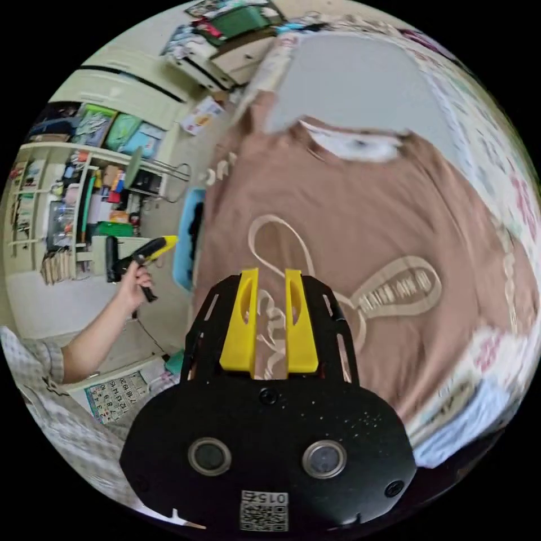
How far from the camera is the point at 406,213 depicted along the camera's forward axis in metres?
0.152

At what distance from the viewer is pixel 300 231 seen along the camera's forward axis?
0.233m

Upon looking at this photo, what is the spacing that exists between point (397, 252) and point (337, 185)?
0.124 m

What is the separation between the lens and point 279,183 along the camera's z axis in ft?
0.775

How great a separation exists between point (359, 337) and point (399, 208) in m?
0.190

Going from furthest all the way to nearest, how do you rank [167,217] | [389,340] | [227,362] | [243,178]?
1. [167,217]
2. [243,178]
3. [389,340]
4. [227,362]

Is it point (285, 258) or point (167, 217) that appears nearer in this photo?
point (285, 258)

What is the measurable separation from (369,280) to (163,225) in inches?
64.14

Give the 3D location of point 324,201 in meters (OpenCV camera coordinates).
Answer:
(0.077, -0.108, 0.209)

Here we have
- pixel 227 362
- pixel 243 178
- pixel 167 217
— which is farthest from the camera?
pixel 167 217

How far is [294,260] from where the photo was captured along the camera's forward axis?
9.52 inches

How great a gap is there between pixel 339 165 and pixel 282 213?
117mm

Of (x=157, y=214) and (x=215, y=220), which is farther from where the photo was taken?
(x=157, y=214)

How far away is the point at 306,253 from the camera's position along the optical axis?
232mm

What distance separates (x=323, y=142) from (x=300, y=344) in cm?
28.0

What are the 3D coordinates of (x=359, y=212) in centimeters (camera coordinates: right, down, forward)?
(12.0, -8.6, 18.6)

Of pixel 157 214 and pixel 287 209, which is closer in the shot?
pixel 287 209

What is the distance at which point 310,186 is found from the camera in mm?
216

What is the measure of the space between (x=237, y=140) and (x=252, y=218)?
0.678 feet

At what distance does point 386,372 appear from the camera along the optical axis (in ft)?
0.596

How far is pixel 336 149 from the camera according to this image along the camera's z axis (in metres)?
0.184

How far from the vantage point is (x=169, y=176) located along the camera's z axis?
1.176 meters

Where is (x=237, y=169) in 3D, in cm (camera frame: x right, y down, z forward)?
(-6.6, -20.3, 26.2)
